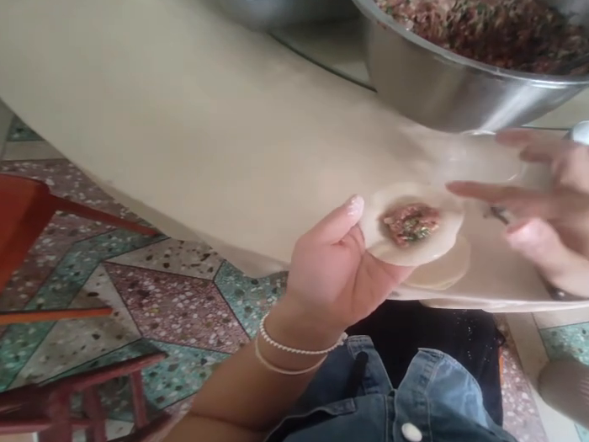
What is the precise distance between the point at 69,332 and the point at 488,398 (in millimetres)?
1244

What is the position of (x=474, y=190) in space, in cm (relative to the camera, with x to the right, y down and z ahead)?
(10.9, -2.7, 14.2)

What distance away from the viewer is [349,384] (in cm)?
28.3

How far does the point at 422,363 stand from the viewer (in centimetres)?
29.4

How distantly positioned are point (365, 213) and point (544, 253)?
0.111m

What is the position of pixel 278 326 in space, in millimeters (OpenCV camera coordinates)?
(-10, 90, 174)

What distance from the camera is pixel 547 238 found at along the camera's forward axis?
97 mm

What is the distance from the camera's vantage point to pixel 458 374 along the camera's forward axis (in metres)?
0.284

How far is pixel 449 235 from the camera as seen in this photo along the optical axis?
167 millimetres

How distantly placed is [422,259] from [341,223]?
68 millimetres

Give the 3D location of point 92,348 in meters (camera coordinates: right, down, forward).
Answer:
(-0.624, 0.551, 1.038)

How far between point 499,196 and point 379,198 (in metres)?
0.078

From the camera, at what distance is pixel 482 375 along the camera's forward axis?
30.6cm

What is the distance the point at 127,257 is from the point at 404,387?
3.667 feet

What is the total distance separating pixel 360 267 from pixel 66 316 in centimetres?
127.0

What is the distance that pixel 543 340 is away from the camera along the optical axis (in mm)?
737

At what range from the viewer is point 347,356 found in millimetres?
318

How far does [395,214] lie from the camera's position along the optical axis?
0.178 metres
